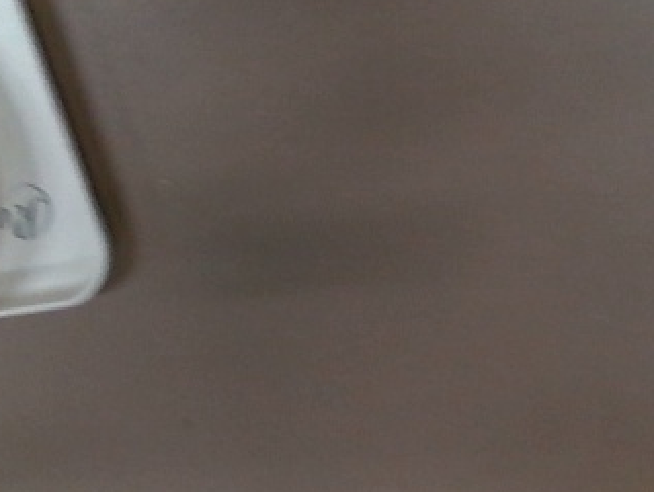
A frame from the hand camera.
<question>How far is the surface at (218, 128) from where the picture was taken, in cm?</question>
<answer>35.5 centimetres</answer>
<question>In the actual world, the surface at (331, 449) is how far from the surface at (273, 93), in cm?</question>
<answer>18.5 centimetres</answer>
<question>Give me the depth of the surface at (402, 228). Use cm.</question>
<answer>35.2 centimetres</answer>
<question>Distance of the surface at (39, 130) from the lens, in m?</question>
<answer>0.374 metres</answer>
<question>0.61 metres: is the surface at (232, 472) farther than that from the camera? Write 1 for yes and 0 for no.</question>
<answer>0</answer>
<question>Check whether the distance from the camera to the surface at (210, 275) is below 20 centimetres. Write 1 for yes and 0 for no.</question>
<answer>0</answer>
